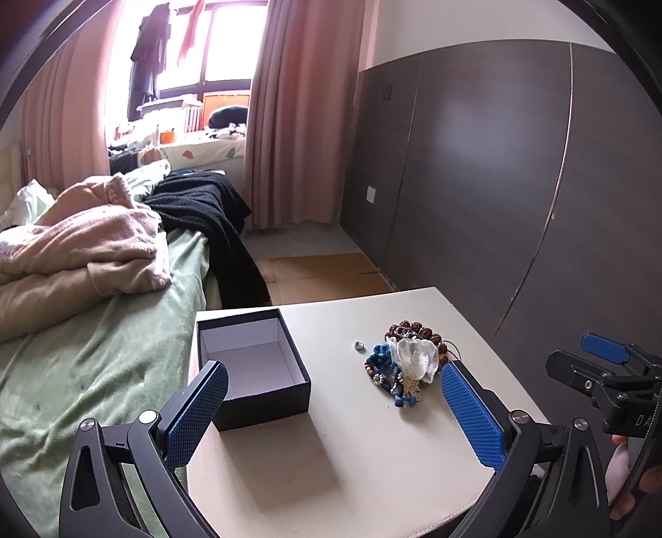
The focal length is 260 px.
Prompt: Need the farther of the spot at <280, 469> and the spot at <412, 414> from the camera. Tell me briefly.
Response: Probably the spot at <412, 414>.

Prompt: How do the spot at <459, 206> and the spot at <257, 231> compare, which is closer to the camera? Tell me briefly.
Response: Closer: the spot at <459, 206>

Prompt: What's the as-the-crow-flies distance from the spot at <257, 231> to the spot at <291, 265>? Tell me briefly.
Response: Around 50.5 centimetres.

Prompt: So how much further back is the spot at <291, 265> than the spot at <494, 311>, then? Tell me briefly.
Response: 66.0 centimetres.

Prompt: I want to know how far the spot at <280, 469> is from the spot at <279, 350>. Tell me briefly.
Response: Approximately 15.4 centimetres.

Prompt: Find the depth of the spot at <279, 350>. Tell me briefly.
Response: It's about 31.5 centimetres away.

